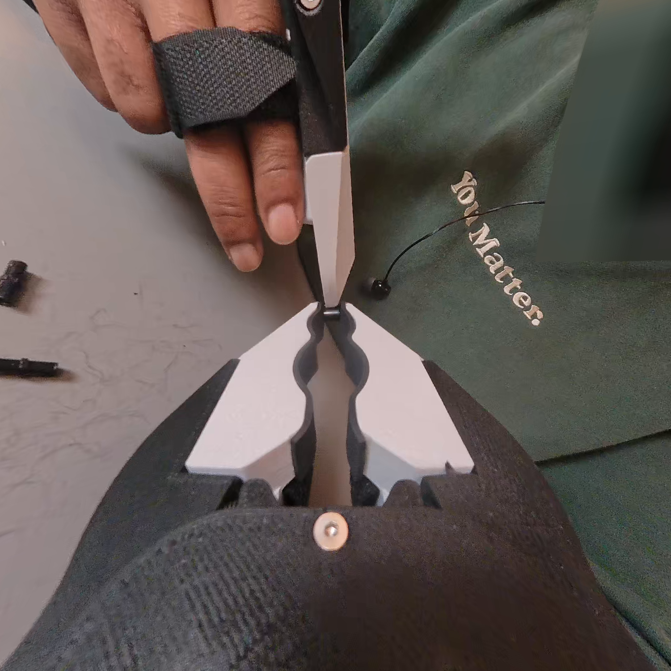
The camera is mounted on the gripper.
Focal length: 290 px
Is the spot at [114, 450] in front of the spot at [356, 467], as seen from the camera? True or false?
false
Which has the lower depth value, the spot at [148, 558] or the spot at [79, 268]?
the spot at [148, 558]
What's the distance to the spot at [345, 498] from the camera position? No need to be exact.
approximately 0.19 m
What distance separates the spot at [370, 372] from the camera? No need to be exact.
approximately 0.09 m
Using depth, how far is the spot at [47, 80] from the spot at [370, 372]? No need to be exact.
approximately 0.21 m
